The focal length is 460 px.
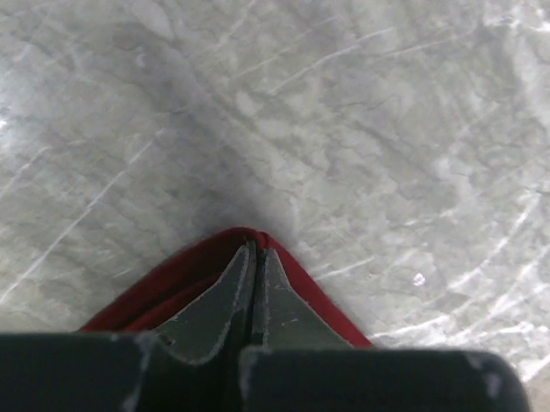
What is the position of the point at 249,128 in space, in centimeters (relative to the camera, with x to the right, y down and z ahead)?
(-0.9, -2.7, 15.8)

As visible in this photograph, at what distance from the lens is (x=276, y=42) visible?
0.148 meters

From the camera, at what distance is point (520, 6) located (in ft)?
0.567

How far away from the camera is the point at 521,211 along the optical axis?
22.5 cm

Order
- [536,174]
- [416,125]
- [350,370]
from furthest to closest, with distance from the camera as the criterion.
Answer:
1. [536,174]
2. [416,125]
3. [350,370]

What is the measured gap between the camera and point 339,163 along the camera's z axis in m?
0.177

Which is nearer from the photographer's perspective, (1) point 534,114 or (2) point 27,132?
(2) point 27,132

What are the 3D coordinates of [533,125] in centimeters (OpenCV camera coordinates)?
(11.6, -3.6, 20.2)

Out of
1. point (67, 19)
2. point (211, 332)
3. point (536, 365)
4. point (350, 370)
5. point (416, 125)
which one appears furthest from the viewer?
point (536, 365)

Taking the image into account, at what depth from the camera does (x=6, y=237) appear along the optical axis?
5.79 inches

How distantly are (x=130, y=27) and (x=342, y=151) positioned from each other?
8.6 centimetres

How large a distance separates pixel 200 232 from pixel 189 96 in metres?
0.051

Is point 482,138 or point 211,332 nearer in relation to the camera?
point 211,332

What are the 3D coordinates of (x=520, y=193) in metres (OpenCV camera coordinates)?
(0.119, -0.006, 0.219)

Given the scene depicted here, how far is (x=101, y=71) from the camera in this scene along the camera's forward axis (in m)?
0.135

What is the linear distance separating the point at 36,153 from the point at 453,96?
6.00 inches

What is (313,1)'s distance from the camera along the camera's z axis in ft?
0.480

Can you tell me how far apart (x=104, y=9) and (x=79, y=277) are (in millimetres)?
90

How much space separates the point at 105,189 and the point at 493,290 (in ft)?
0.670

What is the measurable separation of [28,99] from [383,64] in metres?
0.117

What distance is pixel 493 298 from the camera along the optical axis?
0.248 metres

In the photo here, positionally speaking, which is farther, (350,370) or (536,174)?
(536,174)

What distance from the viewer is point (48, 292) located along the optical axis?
160 mm
